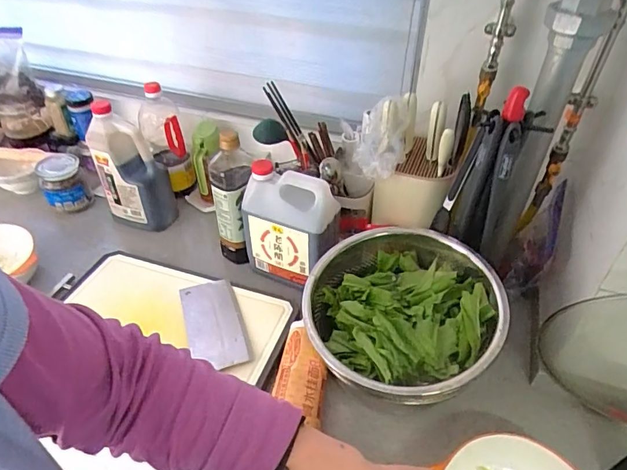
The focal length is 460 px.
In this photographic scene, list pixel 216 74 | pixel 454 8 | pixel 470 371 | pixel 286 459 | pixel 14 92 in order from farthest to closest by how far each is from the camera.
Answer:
1. pixel 14 92
2. pixel 216 74
3. pixel 454 8
4. pixel 470 371
5. pixel 286 459

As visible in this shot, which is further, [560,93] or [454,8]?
[454,8]

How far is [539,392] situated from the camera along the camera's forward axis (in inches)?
27.60

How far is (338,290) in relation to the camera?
70.1 cm

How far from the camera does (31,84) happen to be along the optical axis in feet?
3.422

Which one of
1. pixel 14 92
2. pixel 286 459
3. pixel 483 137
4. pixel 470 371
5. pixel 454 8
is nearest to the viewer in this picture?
pixel 286 459

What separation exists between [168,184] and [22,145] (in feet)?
1.400

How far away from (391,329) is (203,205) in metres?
0.605

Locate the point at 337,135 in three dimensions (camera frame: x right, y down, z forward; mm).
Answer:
(52, -217, 990)

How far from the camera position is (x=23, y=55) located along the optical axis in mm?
1009

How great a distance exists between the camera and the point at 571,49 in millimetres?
589

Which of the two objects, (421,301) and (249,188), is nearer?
(421,301)

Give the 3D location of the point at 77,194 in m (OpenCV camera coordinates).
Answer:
(-0.523, -0.089, 1.013)

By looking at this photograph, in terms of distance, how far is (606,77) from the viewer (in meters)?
0.685

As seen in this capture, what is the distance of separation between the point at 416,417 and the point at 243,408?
1.334 feet

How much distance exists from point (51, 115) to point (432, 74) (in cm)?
86.7

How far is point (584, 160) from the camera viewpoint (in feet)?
2.619

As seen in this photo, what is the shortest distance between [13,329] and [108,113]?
725 mm

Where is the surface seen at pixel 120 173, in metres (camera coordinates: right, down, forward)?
(-0.377, -0.120, 0.889)

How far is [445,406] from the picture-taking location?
684mm

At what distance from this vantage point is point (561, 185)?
2.723 ft

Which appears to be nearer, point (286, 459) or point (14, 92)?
point (286, 459)

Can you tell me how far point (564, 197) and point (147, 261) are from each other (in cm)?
79.0
